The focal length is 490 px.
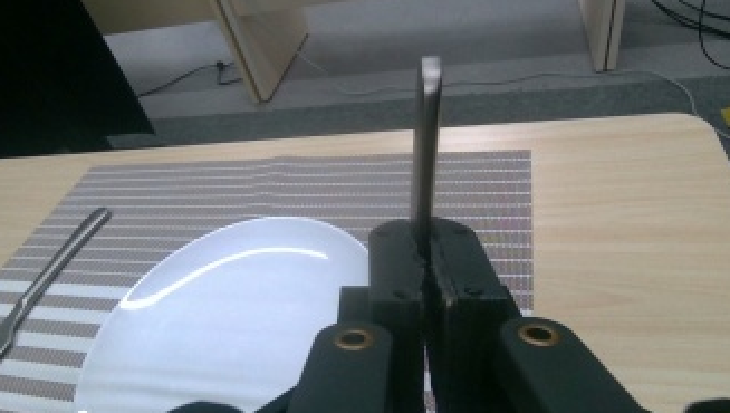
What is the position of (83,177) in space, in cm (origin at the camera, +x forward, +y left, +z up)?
(50.8, 29.2, 3.0)

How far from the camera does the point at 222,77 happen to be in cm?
210.0

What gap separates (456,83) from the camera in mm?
1689

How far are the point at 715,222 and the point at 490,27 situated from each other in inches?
71.06

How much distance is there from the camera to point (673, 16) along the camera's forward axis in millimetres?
1699

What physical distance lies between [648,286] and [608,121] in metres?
0.165

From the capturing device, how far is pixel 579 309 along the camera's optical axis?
0.278 metres

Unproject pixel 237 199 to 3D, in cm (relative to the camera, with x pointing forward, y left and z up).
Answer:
(42.3, 11.0, 0.5)

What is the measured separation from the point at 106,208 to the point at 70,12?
1127 millimetres

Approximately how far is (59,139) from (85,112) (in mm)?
131

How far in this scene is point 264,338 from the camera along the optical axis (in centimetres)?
30.6

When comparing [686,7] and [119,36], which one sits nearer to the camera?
[686,7]

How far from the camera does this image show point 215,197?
1.416ft

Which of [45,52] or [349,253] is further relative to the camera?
[45,52]

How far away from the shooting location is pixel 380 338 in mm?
69

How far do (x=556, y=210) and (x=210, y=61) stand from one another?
2.180m

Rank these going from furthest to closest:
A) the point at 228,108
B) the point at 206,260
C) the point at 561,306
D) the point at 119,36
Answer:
1. the point at 119,36
2. the point at 228,108
3. the point at 206,260
4. the point at 561,306

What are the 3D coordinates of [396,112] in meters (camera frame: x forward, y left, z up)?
(1.625, -0.105, 0.310)

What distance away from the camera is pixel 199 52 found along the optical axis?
2.332 metres

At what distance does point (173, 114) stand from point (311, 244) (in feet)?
5.891

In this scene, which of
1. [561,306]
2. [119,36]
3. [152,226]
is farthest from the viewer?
[119,36]

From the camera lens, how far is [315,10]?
239.7 cm

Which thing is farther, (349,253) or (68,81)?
(68,81)
